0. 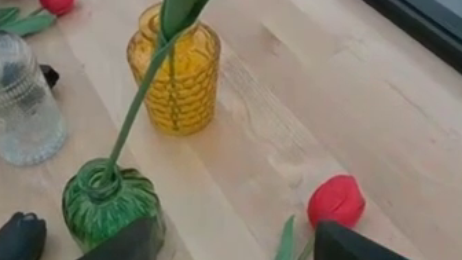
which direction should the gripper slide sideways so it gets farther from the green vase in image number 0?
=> right
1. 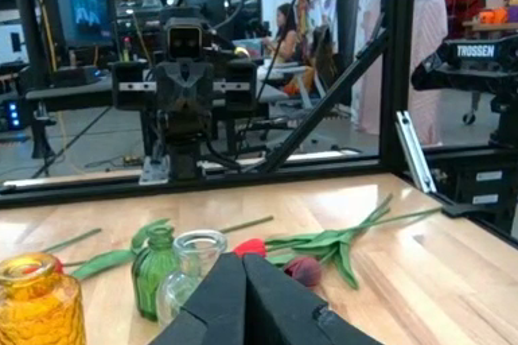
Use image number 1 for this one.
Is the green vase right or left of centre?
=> left
